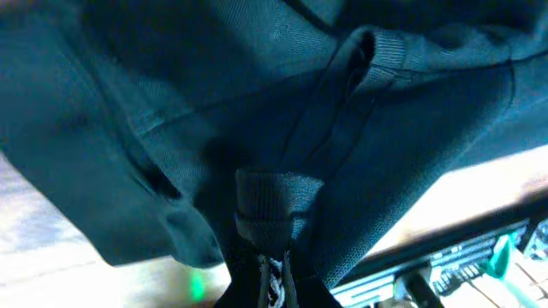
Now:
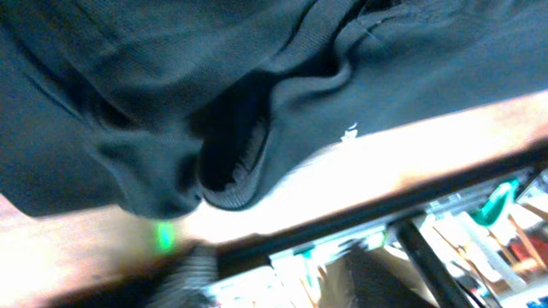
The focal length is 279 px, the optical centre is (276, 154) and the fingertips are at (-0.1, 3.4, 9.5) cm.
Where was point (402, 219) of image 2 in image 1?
[409, 271]
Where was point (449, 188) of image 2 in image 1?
[450, 241]
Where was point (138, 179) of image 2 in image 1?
[187, 239]
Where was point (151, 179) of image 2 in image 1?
[196, 239]
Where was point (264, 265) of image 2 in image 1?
out of view
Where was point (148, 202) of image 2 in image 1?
[193, 255]
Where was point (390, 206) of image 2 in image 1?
[396, 259]
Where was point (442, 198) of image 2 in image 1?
[444, 250]
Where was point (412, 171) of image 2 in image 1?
[413, 226]
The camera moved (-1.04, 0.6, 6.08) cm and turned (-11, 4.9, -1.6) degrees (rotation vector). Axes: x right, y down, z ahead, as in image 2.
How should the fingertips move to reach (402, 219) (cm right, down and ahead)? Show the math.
In image 1: (409, 271)
Lens distortion: small
With the camera's turn undone = (409, 271) rotated by (11, -4.9, 1.6) degrees = (372, 212)
Disparity in x = 372 - 402 = -30 px
Pixels from centre = 372 - 276 = 96 px
Depth = (focal length * move right - pixels from centre * move ahead) / disparity = (279 * (-1.04) - 96 * 6.08) / (-30) = (-290.16 - 583.68) / (-30) = -873.84 / (-30) = 29.1 cm
Right of the camera: about 13.3 cm
Down from the camera: about 6.8 cm
Offset = (right, down, depth) - fingertips = (13.3, 6.8, 29.1) - (-0.1, 3.4, 9.5) = (13.4, 3.4, 19.6) cm
Between the fingers? no
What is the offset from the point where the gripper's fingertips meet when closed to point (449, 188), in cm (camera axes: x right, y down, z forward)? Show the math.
In image 1: (450, 241)
Lens distortion: small
With the camera's turn undone = (450, 241) rotated by (11, -4.9, 1.6) degrees = (411, 186)
Disparity in x = 411 - 449 = -38 px
Pixels from centre = 411 - 276 = 135 px
Depth = (focal length * move right - pixels from centre * move ahead) / disparity = (279 * (-1.04) - 135 * 6.08) / (-38) = (-290.16 - 820.8) / (-38) = -1110.96 / (-38) = 29.2 cm
Right of the camera: about 18.3 cm
Down from the camera: about 3.6 cm
Offset = (right, down, depth) - fingertips = (18.3, 3.6, 29.2) - (-0.1, 3.4, 9.5) = (18.4, 0.2, 19.7) cm
Between the fingers? no
